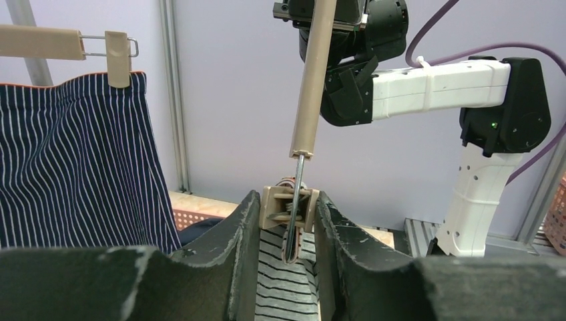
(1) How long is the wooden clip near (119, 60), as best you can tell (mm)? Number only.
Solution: 63
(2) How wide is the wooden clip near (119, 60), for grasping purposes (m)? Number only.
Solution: 0.026
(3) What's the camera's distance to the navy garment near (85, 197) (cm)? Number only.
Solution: 35.5
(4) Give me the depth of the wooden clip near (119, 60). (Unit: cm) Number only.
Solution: 33.2
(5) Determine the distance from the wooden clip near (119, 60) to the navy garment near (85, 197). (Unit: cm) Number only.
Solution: 17.3
